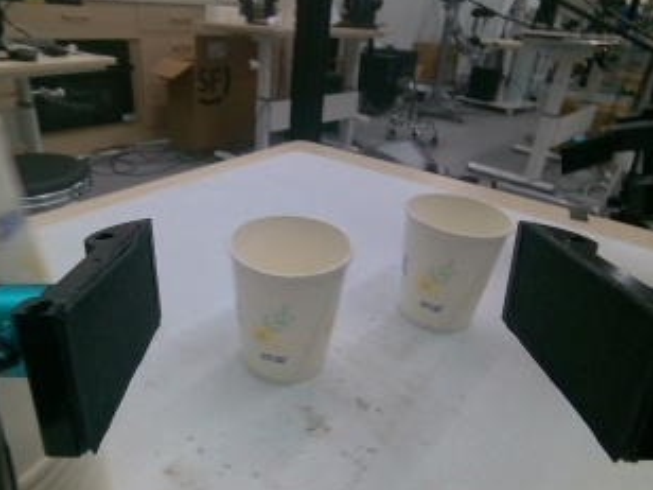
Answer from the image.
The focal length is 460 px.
20 centimetres — is the point at (643, 213) closer than that to the camera? Answer yes or no.
Answer: no
I need to know which is nearer the camera, the point at (501, 291) or the point at (336, 304).
Answer: point at (336, 304)
please estimate depth for the point at (166, 261)
Answer in cm.
Answer: 37.8
how far away is the point at (482, 134) from the camera in this shot
Answer in cm.
Answer: 369.3
